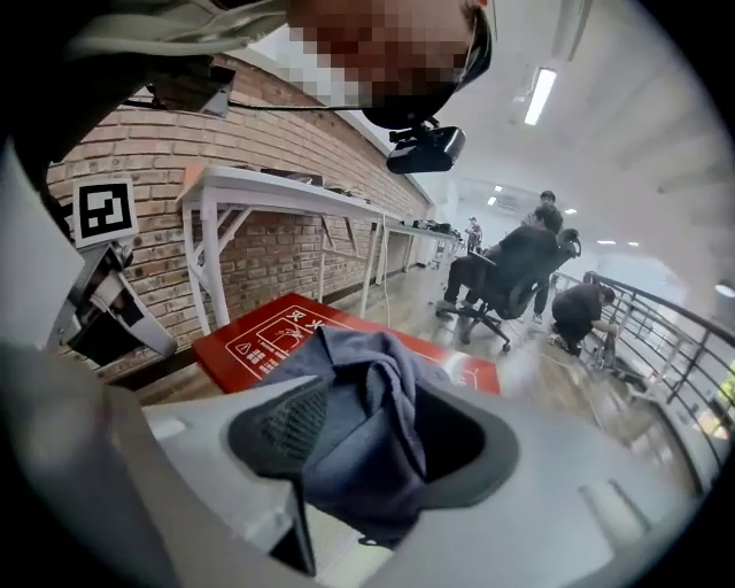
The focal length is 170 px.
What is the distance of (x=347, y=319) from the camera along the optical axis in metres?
0.265

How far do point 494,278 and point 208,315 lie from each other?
1.743 metres

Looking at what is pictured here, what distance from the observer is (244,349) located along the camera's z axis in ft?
0.581

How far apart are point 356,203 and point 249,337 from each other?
446mm

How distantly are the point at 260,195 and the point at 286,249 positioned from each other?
70.4 cm

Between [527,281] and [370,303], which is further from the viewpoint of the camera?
[370,303]

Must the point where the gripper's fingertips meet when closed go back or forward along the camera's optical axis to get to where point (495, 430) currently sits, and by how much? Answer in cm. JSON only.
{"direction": "back", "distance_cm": 6.3}

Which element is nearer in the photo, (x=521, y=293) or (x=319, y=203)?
(x=319, y=203)

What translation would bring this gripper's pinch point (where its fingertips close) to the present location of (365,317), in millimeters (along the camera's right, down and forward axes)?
(-20, 143, 1268)

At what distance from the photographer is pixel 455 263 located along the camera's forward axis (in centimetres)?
144.0

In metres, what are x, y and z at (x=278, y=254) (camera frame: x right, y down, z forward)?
(-0.537, -0.230, 0.948)

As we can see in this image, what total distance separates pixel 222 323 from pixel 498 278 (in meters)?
1.456

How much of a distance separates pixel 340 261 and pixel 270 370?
1.386 metres

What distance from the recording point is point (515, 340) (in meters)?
1.318

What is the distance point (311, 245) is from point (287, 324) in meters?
1.034

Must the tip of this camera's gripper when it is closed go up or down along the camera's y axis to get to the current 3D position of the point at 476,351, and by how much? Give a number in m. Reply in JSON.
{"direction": "down", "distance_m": 0.378}

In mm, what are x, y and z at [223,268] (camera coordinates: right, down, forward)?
(-707, -121, 693)

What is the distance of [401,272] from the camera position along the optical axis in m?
3.013

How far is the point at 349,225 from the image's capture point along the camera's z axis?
32.73 inches

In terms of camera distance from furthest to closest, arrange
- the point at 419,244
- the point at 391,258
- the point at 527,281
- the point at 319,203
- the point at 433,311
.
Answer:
the point at 419,244
the point at 391,258
the point at 433,311
the point at 527,281
the point at 319,203

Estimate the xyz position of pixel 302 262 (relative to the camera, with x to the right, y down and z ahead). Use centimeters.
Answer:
(-45.4, -21.0, 113.2)

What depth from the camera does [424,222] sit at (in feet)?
6.122

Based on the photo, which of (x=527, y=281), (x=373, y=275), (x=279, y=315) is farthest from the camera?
(x=373, y=275)

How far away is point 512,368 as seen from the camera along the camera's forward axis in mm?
963

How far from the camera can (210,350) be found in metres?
0.161

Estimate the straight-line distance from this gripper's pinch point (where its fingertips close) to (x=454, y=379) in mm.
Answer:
135

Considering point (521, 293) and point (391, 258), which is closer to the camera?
point (521, 293)
